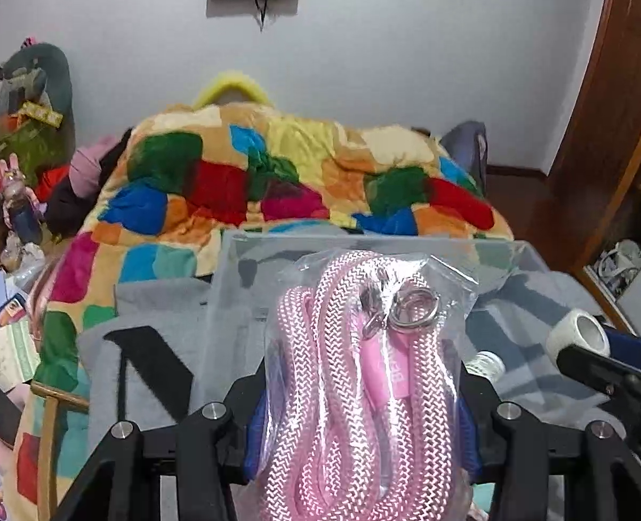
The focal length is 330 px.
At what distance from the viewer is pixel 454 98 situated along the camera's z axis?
1595mm

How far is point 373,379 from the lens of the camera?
0.285ft

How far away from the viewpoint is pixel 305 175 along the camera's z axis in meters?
0.752

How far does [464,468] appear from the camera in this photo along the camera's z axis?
6.5cm

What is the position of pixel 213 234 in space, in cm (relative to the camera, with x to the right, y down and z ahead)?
(-20.0, -4.9, 58.9)

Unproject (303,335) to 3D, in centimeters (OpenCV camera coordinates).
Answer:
(-0.5, 2.2, 9.4)

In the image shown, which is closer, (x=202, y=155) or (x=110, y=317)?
(x=110, y=317)

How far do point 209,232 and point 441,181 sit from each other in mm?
506

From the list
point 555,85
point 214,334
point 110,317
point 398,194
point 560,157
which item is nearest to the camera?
point 214,334

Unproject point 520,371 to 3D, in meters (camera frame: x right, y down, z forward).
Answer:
(0.168, 0.096, 0.231)

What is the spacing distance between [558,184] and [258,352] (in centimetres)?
247.8

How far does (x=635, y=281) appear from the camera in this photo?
866 millimetres

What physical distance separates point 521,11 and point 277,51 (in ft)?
4.599

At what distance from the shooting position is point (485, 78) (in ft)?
4.966

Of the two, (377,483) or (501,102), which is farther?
(501,102)

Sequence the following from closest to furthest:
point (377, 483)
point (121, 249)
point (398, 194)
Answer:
point (377, 483), point (121, 249), point (398, 194)

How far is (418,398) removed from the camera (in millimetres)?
81

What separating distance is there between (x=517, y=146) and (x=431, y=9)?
3.794ft

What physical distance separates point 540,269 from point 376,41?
1.543 meters

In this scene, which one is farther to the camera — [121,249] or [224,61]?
[224,61]

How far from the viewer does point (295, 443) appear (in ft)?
0.250

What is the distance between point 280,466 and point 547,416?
240 mm

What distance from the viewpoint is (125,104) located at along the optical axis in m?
1.273
